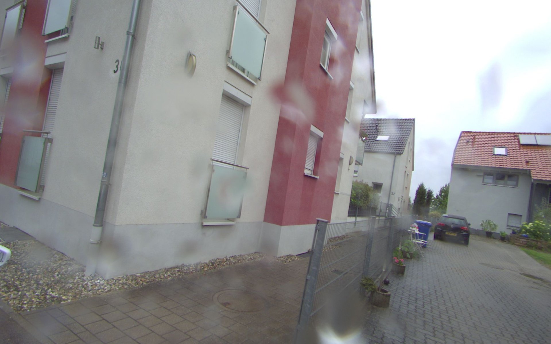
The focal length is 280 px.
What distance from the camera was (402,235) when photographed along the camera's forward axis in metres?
8.82

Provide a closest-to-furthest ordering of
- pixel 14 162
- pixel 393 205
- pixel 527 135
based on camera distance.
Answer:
pixel 14 162 < pixel 393 205 < pixel 527 135

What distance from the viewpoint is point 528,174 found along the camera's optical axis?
75.6 ft

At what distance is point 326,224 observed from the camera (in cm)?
905

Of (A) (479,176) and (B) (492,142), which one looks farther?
(B) (492,142)

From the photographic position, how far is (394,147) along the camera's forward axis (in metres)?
24.5

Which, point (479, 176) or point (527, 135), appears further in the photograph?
point (527, 135)

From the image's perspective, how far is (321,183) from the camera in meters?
8.35

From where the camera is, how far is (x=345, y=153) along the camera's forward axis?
1140cm

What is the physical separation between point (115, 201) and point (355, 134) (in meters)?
10.5

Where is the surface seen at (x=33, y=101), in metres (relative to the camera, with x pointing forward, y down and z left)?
(5.64, -1.49, 4.86)

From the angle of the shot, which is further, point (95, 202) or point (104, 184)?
point (95, 202)

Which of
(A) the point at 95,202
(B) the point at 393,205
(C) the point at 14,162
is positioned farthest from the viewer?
(B) the point at 393,205

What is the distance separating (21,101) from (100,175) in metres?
3.67

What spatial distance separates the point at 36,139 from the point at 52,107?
26.0 inches

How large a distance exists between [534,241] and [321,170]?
18.5 meters

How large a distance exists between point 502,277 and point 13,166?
42.6 feet

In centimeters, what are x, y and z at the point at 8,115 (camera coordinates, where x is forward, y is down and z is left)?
(623, -135, 590)

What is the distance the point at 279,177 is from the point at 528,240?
65.9 ft

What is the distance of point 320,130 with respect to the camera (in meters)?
7.88

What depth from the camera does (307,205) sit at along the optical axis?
7.65 metres

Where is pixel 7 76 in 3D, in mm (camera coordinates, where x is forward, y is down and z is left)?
(6753, -2368, 6421)

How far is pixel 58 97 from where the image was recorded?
214 inches
